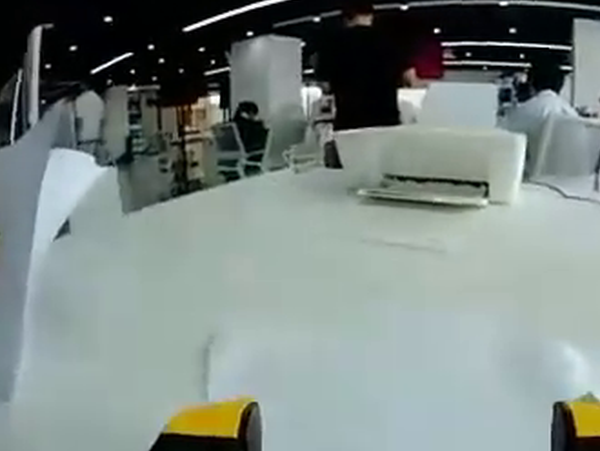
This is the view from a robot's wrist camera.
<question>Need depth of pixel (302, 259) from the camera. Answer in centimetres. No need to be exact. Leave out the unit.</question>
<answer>51</answer>
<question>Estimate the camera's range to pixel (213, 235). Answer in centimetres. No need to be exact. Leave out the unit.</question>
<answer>65</answer>
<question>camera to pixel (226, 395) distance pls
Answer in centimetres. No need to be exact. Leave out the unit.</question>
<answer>26</answer>
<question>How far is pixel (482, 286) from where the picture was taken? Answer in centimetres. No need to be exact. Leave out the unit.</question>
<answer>38</answer>
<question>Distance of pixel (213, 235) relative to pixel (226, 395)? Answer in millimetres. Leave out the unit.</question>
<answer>414</answer>
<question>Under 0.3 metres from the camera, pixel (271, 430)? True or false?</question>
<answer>True.</answer>
